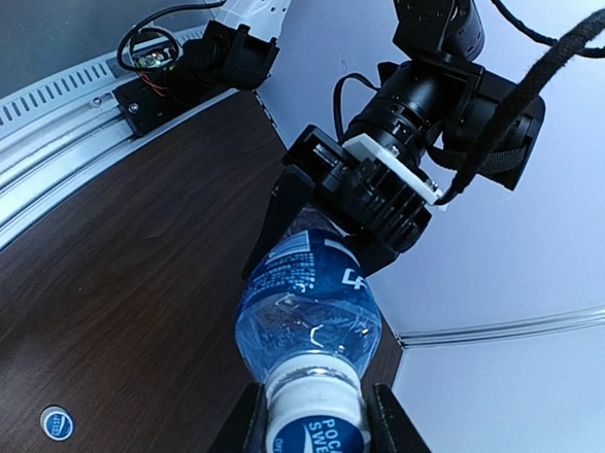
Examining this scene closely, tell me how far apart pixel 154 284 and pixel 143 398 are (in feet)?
0.424

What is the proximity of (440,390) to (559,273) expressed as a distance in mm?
369

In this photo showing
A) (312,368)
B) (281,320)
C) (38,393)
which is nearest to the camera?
(312,368)

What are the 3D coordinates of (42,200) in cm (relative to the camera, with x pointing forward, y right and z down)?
(27.7, -25.5, -2.4)

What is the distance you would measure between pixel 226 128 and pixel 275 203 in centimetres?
32.9

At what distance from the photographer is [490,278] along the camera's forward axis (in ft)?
2.160

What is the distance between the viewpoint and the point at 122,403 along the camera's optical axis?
0.984 ft

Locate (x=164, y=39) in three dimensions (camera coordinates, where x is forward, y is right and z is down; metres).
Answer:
(0.427, -0.201, -0.267)

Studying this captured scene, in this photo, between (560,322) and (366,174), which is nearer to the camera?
(366,174)

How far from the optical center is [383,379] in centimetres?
71.3

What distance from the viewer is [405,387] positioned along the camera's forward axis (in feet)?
2.488

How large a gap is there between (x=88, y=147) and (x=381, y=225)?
317 millimetres

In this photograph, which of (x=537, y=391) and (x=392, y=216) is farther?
(x=537, y=391)

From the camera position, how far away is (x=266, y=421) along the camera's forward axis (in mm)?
83

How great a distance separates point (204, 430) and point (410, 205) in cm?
36.2

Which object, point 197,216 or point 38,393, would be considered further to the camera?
point 197,216

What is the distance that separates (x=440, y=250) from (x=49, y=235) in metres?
0.657

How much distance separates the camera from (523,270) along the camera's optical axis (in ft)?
2.000

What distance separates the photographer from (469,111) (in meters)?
0.214

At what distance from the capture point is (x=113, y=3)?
358 mm

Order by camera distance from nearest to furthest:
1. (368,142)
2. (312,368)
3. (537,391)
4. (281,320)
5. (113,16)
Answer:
1. (312,368)
2. (281,320)
3. (368,142)
4. (113,16)
5. (537,391)

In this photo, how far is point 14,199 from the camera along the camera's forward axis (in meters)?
0.254

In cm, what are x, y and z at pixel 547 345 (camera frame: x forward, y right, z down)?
(62.1, 54.8, 27.3)
